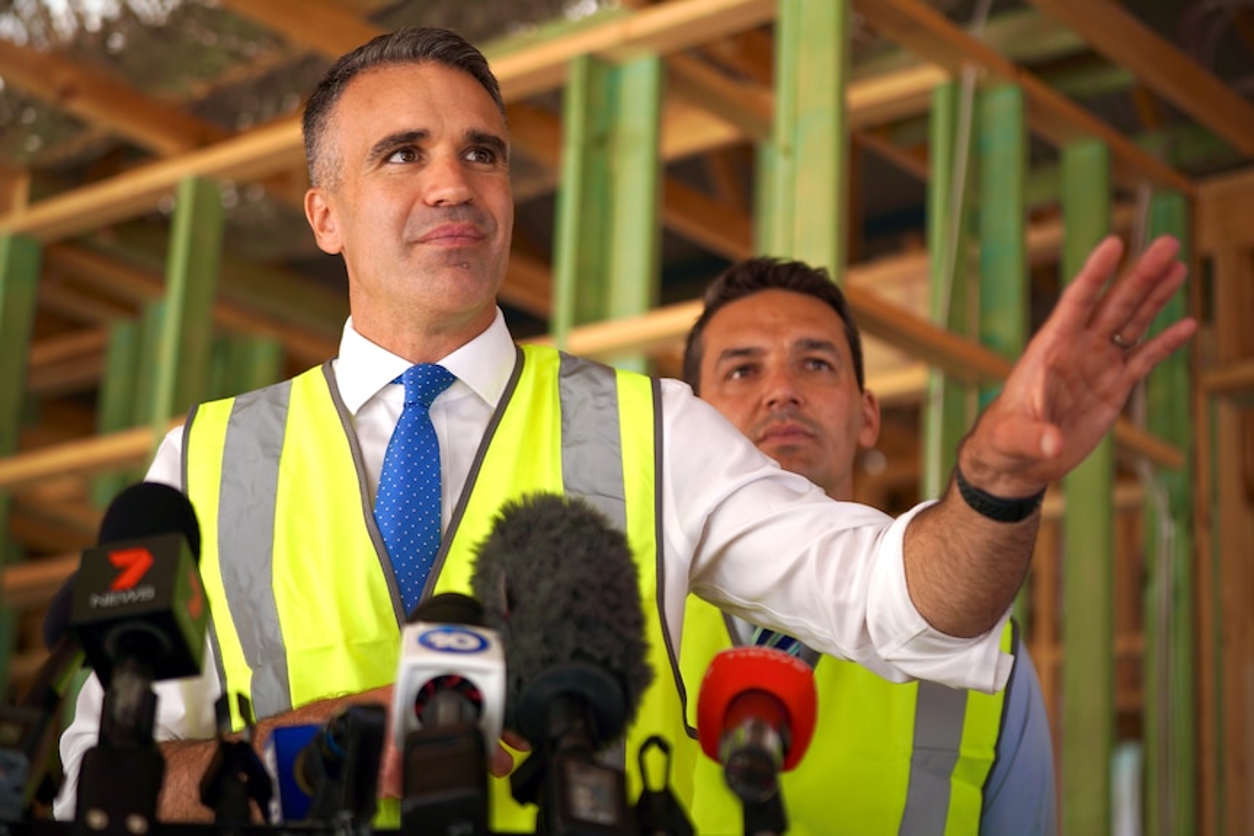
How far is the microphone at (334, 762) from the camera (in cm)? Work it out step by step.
Edge pixels: (359, 704), (344, 833)
Real size across the view ≈ 8.7 cm
Size in pixels = √((359 - 344)² + (833 - 704)²) = 130 px
Focal length ≈ 1810 px
Depth = focal length × real size / size in pixels = 1810 × 8.7 / 130 = 121.1 cm
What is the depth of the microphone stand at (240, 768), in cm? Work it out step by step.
Edge pixels: (227, 694), (239, 827)
Real size across the view ≈ 9.8 cm
Size in pixels = √((239 - 227)² + (827 - 694)²) = 134 px
Depth = focal length × real size / size in pixels = 1810 × 9.8 / 134 = 132.4 cm
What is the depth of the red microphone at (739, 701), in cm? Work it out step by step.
Edge pixels: (775, 649), (775, 777)
Real size across the view ≈ 8.8 cm
Size in pixels = 777 - 649 = 128 px
Depth = focal length × real size / size in pixels = 1810 × 8.8 / 128 = 124.4 cm
